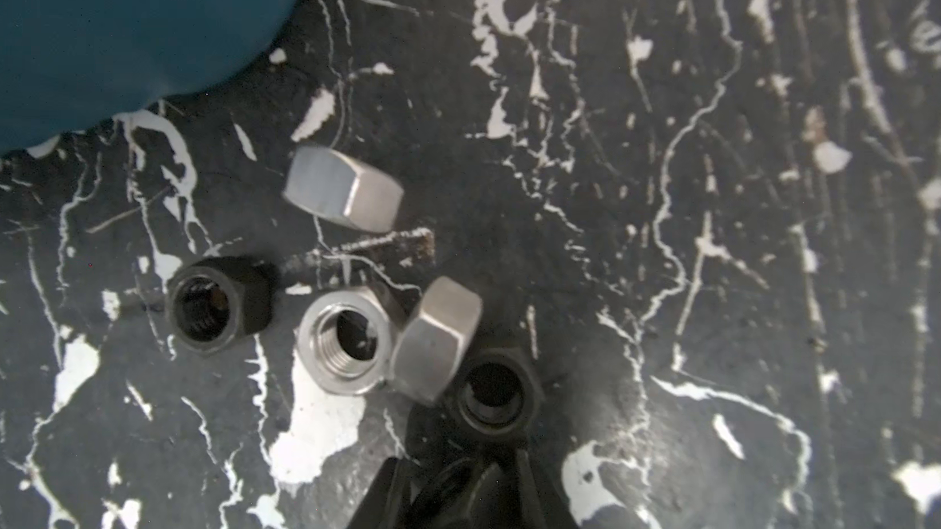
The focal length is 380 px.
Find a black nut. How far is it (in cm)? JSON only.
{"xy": [206, 314], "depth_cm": 10.1}
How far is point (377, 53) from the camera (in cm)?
9.9
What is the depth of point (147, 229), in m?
0.108
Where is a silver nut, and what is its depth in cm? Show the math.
Location: (435, 338)
Endpoints: (405, 326), (463, 355)
Apparent size = sqrt((463 - 405)^2 + (355 - 326)^2) = 65 px
Actual size ≈ 1.3 cm
Depth = focal length * actual size / apparent size = 380 * 1.3 / 65 = 7.6 cm
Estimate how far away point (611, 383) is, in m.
0.095
